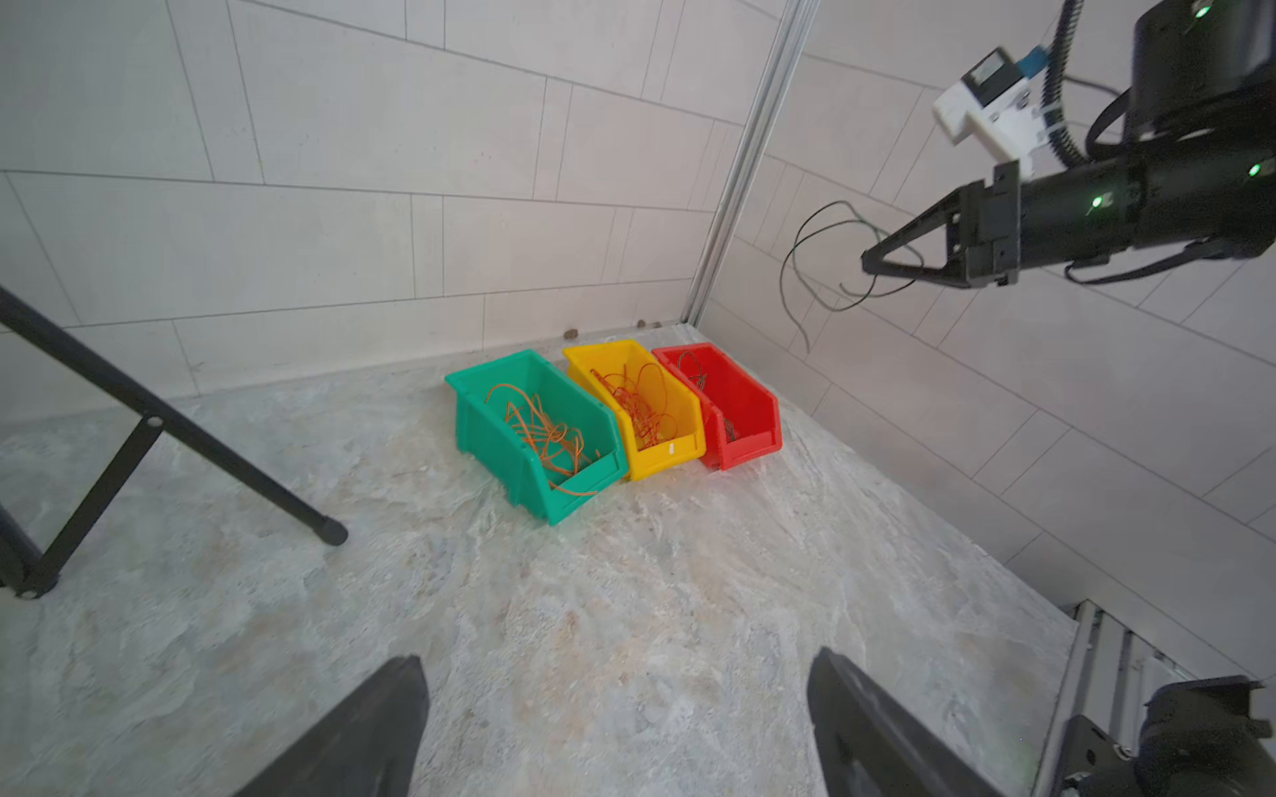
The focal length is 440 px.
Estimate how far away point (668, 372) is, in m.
0.57
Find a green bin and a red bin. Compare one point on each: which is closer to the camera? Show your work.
Green bin: at (485, 436), depth ≈ 45.8 cm
Red bin: at (738, 405), depth ≈ 63.4 cm
Comparison: 45.8 < 63.4
Closer: green bin
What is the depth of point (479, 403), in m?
0.44
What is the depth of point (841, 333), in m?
0.73
